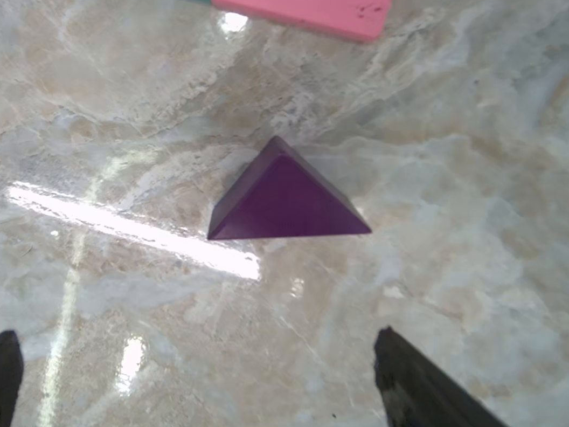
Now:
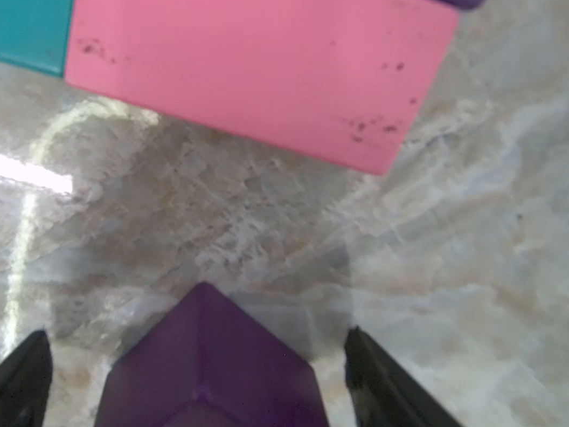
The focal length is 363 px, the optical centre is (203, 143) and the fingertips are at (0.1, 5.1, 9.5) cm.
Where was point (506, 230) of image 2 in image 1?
[469, 92]
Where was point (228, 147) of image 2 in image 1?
[290, 46]
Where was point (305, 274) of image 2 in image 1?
[341, 130]
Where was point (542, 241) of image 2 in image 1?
[495, 99]
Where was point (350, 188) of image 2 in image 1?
[364, 68]
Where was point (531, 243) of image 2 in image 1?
[488, 101]
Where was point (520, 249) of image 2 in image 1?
[482, 106]
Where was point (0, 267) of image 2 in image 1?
[152, 132]
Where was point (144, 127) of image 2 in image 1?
[242, 36]
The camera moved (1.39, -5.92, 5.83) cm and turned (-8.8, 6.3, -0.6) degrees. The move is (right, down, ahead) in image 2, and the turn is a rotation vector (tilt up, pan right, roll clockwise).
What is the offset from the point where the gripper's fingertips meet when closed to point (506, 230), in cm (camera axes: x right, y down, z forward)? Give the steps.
In image 1: (469, 92)
Lens distortion: small
Corrected for the turn = (469, 92) rotated by (8.8, -6.3, 0.6) degrees = (420, 42)
Disparity in y = 42 - 230 = -188 px
Pixels from centre = 42 - 143 = -101 px
Depth = (focal length * move down - pixels from centre * move ahead) / disparity = (363 * (-5.92) - (-101) * 5.83) / (-188) = (-2148.96 - (-588.83)) / (-188) = -1560.13 / (-188) = 8.3 cm
Right of the camera = (x - centre x) * depth / focal length = (506 - 203) * 8.3 / 363 = 6.9 cm
Down from the camera = (y - centre y) * depth / focal length = (230 - 143) * 8.3 / 363 = 2.0 cm
Offset = (right, down, depth) - fingertips = (6.9, 2.0, 8.3) - (0.1, 5.1, 9.5) = (6.8, -3.1, -1.2) cm
Between the fingers? no
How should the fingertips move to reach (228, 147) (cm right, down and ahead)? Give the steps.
In image 1: (290, 46)
Lens distortion: small
Corrected for the turn = (290, 46) rotated by (8.8, -6.3, 0.6) degrees = (254, -13)
Disparity in y = -13 - 147 = -160 px
Pixels from centre = -13 - 143 = -156 px
Depth = (focal length * move down - pixels from centre * move ahead) / disparity = (363 * (-5.92) - (-156) * 5.83) / (-160) = (-2148.96 - (-909.48)) / (-160) = -1239.48 / (-160) = 7.7 cm
Right of the camera = (x - centre x) * depth / focal length = (228 - 203) * 7.7 / 363 = 0.5 cm
Down from the camera = (y - centre y) * depth / focal length = (147 - 143) * 7.7 / 363 = 0.1 cm
Offset = (right, down, depth) - fingertips = (0.5, 0.1, 7.7) - (0.1, 5.1, 9.5) = (0.4, -5.0, -1.8) cm
Between the fingers? no
